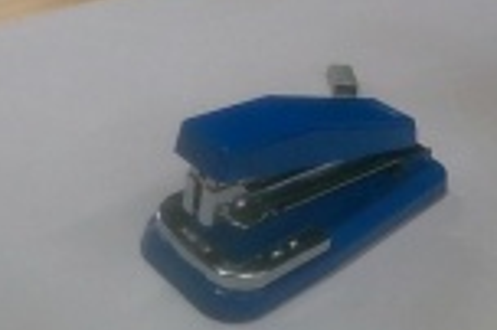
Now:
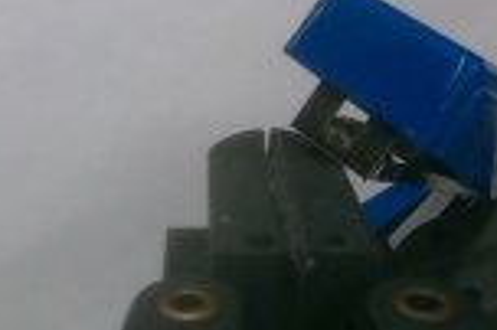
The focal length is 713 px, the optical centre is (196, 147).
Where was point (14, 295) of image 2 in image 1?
[102, 192]
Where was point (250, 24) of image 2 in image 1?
[252, 64]
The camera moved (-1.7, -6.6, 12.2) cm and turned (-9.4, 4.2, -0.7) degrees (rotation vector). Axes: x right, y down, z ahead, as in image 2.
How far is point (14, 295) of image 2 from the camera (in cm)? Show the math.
Same point in image 1: (102, 192)
Lens distortion: small
Without the rotation = (102, 192) rotated by (9.4, -4.2, 0.7) degrees = (48, 73)
Shift in y = 73 − 295 = -222 px
Pixels from centre = 73 − 147 = -74 px
Depth = (focal length × move down − pixels from centre × move ahead) ÷ shift = (713 × (-6.6) − (-74) × 12.2) ÷ (-222) = (-4705.8 − (-902.8)) ÷ (-222) = -3803 ÷ (-222) = 17.1 cm
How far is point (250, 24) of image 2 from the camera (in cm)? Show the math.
Same point in image 1: (252, 64)
Lens distortion: small
Without the rotation = (252, 64) rotated by (9.4, -4.2, 0.7) degrees = (202, -57)
Shift in y = -57 − 24 = -81 px
Pixels from centre = -57 − 147 = -204 px
Depth = (focal length × move down − pixels from centre × move ahead) ÷ shift = (713 × (-6.6) − (-204) × 12.2) ÷ (-81) = (-4705.8 − (-2488.8)) ÷ (-81) = -2217 ÷ (-81) = 27.4 cm
